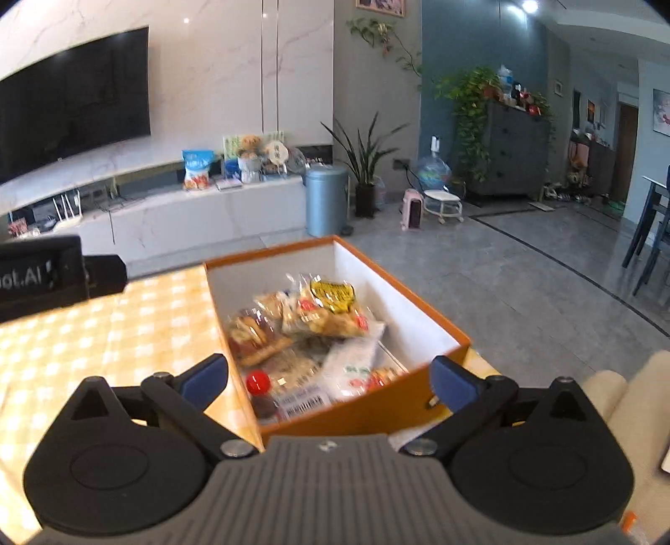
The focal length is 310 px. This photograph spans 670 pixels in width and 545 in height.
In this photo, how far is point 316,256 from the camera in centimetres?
47.8

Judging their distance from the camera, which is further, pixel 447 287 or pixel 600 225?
pixel 600 225

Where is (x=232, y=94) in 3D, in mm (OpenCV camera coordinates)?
(-571, -1063, 1526)

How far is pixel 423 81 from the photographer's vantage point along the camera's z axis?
6.203 feet

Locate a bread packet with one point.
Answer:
(256, 336)

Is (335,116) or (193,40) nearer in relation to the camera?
(193,40)

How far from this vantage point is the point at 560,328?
1017 mm

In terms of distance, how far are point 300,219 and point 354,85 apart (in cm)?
97.2

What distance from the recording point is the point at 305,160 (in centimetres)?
186.0

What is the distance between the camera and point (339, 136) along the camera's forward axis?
75.45 inches

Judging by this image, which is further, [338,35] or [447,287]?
[338,35]

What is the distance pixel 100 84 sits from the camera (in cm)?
107.2

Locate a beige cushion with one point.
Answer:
[620,403]

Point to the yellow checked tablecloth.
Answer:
[126,336]

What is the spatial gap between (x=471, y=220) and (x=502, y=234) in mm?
266

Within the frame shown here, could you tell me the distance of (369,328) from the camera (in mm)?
384

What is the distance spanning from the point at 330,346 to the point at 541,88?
141.38 inches

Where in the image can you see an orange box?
[419,394]

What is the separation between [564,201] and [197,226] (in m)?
3.666

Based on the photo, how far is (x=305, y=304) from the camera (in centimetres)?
35.4

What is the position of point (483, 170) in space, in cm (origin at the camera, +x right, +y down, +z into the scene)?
(118.7, -85.7, 216.2)
